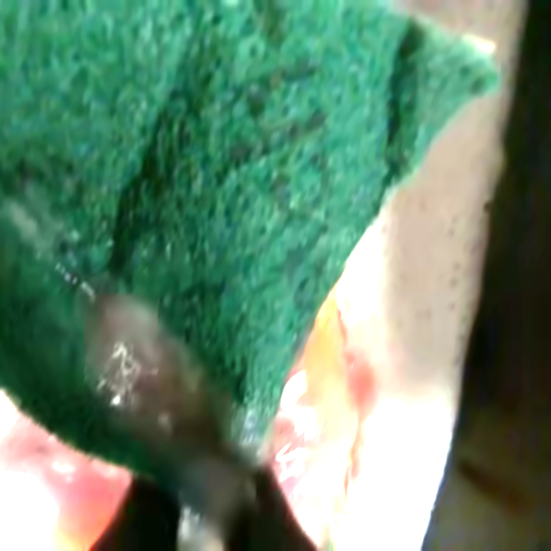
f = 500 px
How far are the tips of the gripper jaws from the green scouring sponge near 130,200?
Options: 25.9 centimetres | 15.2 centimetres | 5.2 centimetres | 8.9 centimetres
5.2 centimetres
